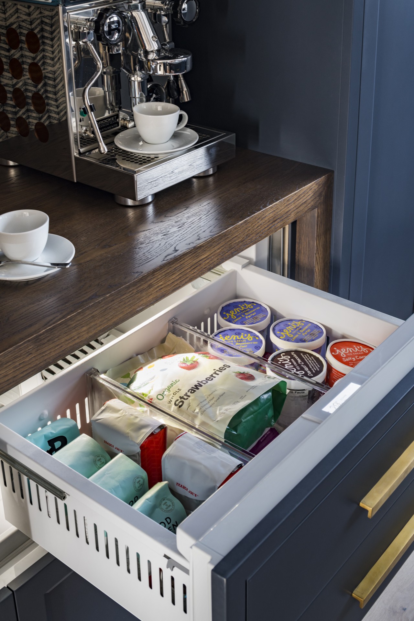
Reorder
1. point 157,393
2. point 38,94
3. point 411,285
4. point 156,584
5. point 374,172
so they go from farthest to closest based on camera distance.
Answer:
point 411,285, point 374,172, point 38,94, point 157,393, point 156,584

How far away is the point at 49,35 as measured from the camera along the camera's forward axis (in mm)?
1005

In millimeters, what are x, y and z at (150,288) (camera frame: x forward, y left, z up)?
(887, 80, 30)

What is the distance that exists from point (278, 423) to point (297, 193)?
43 centimetres

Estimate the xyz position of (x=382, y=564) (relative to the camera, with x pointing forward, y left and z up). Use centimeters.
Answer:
(85, -24, -34)

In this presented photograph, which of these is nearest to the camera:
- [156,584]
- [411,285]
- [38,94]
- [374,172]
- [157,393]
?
[156,584]

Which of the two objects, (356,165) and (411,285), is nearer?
(356,165)

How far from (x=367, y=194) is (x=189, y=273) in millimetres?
511

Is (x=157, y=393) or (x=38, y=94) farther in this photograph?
(x=38, y=94)

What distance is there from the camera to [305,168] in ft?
3.99

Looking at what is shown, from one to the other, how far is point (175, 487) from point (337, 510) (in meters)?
0.20

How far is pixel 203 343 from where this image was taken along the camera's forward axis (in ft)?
3.28

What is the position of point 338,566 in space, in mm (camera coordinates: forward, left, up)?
(721, -151, -295)

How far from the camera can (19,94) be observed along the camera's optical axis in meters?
1.11

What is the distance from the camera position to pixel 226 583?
501mm

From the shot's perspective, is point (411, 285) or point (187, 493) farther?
point (411, 285)

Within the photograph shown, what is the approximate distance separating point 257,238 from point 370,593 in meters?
0.56

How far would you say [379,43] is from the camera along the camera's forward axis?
3.73 feet

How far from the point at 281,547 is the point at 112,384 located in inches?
15.7

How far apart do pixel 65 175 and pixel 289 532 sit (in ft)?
2.54

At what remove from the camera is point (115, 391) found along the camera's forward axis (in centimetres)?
88

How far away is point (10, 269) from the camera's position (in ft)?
2.81

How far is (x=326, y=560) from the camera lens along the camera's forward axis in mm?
675
